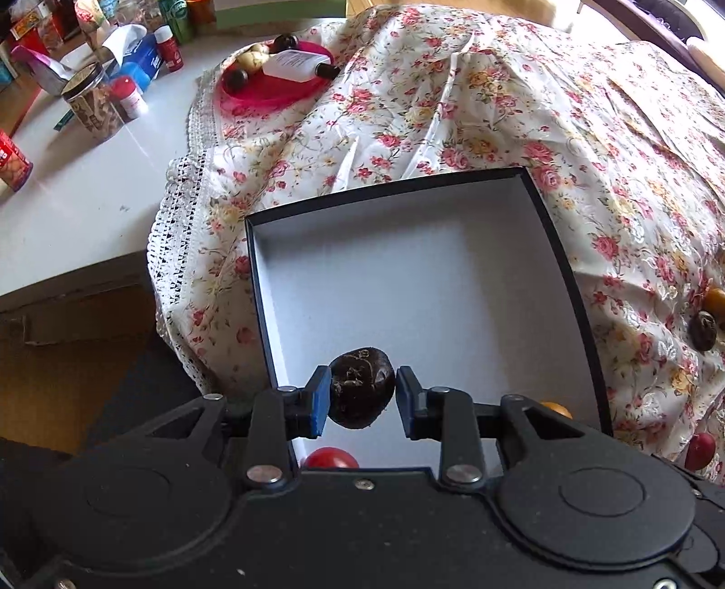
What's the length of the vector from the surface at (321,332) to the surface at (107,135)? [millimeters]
approx. 532 mm
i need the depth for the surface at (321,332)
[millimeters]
approx. 231 mm
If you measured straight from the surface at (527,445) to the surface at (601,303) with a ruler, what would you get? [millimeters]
approx. 214 mm
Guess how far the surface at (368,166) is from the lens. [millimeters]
approx. 281 mm
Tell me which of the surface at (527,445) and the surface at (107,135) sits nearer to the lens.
the surface at (527,445)
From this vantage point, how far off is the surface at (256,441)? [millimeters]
approx. 71 mm
